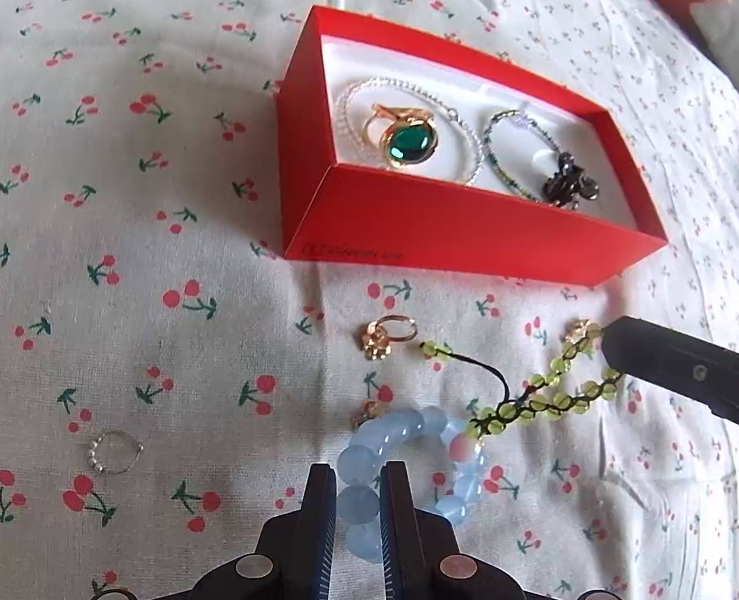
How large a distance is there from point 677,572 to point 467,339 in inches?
7.35

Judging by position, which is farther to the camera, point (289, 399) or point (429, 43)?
point (429, 43)

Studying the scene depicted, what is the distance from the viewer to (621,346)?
0.139 metres

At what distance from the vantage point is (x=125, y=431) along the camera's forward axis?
0.421 feet

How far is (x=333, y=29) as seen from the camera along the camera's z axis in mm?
173

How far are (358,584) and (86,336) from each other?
0.124 meters

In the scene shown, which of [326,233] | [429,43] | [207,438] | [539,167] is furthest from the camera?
[539,167]

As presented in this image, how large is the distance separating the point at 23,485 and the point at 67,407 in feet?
0.101

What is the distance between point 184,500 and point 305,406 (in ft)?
0.171

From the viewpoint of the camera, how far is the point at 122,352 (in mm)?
136

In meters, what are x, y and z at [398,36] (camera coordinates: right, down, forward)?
(0.013, -0.119, 0.182)

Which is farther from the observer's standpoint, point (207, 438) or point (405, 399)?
point (405, 399)

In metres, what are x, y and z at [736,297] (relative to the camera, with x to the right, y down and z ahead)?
(0.338, -0.013, 0.325)

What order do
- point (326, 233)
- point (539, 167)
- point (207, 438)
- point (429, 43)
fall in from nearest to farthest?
point (207, 438)
point (326, 233)
point (429, 43)
point (539, 167)

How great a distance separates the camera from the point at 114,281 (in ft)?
0.466

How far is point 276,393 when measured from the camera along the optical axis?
0.152 metres

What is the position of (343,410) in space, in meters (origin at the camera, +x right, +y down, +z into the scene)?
(-0.009, 0.039, 0.159)

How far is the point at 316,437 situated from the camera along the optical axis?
0.498 feet

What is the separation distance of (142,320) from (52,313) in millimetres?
34

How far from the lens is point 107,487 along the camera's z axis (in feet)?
0.389

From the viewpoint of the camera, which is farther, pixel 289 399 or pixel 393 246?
pixel 393 246

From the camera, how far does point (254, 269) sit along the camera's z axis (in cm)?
16.4

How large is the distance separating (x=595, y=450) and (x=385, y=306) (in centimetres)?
12.4
